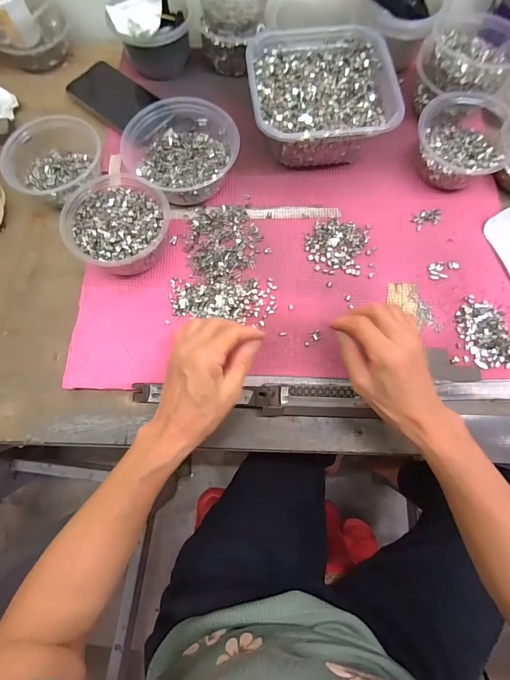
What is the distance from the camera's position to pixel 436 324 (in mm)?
413

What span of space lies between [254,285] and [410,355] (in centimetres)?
19.4

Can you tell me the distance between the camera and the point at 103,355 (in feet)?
1.310

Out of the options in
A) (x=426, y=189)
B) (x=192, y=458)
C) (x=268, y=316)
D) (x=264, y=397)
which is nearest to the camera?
(x=264, y=397)

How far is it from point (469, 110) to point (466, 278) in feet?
0.752

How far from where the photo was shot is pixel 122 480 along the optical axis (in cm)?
30.8

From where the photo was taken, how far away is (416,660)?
0.439 meters

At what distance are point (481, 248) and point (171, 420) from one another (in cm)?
42.0

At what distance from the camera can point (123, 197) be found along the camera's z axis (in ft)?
1.330

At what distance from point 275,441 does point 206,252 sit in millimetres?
238

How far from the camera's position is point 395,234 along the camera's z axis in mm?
450

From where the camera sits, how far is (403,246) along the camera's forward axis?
445 mm

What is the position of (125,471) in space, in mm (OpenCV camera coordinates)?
(-114, 115, 311)

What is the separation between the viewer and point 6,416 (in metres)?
0.390

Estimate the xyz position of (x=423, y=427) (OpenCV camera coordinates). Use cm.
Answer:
(14.7, 7.6, 31.1)

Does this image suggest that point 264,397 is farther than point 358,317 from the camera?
Yes

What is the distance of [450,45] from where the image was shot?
0.430m

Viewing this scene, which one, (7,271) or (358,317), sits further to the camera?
(7,271)

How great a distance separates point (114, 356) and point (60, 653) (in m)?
0.255

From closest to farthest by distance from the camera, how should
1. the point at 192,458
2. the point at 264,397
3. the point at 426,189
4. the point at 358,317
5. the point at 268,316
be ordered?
1. the point at 358,317
2. the point at 264,397
3. the point at 268,316
4. the point at 426,189
5. the point at 192,458

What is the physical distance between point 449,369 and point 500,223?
210 millimetres

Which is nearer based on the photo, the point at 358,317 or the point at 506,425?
the point at 358,317

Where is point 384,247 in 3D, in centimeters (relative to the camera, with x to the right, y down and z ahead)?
(16.1, -11.5, 44.3)
